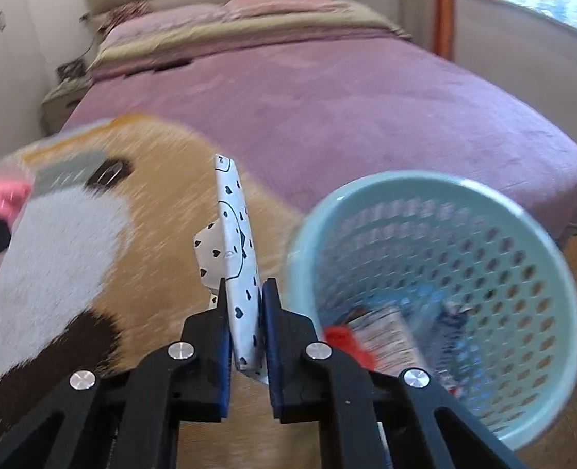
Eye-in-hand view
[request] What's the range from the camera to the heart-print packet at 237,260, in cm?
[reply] Roughly 11.4 cm.
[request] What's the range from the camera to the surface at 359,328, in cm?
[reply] Roughly 33.1 cm.
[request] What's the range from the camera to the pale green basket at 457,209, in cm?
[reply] Roughly 31.0 cm.
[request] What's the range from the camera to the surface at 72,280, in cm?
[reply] Roughly 20.1 cm.
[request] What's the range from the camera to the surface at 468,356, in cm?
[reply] Roughly 33.7 cm.
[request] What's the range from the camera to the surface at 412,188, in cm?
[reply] Roughly 30.7 cm.
